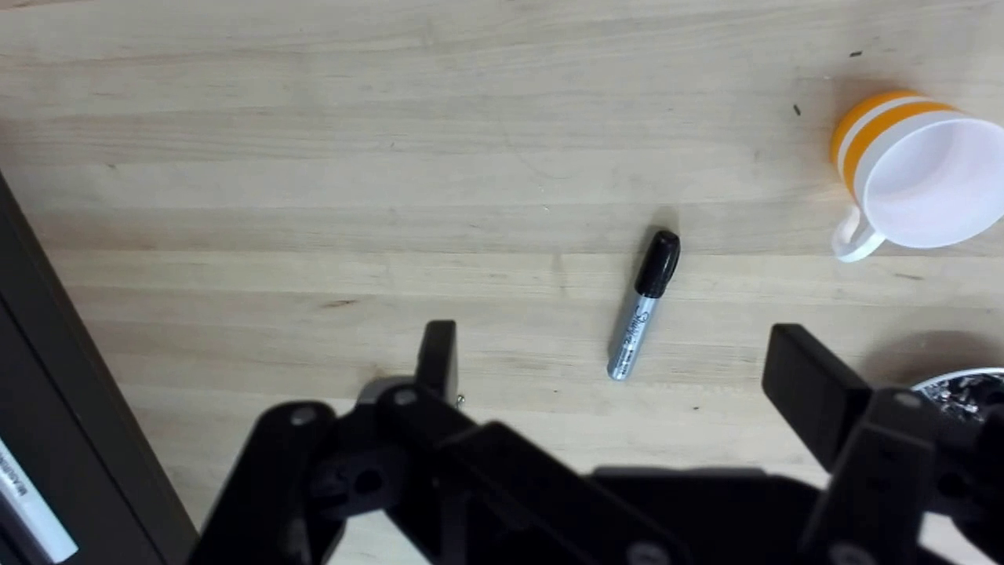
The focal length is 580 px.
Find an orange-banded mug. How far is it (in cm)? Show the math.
Position in the image: (910, 176)
Edges: (914, 92), (921, 248)
Apparent size = sqrt((921 - 914)**2 + (248 - 92)**2) = 156 px
True size ~ 9.3 cm
Depth = focal length * true size / apparent size = 580 * 9.3 / 156 = 34.6 cm
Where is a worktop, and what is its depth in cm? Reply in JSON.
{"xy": [314, 197], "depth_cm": 48.1}
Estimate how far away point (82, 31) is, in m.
0.450
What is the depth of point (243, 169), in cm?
48.2
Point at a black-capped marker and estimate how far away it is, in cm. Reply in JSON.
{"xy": [645, 305], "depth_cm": 44.8}
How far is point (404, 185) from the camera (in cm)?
45.9
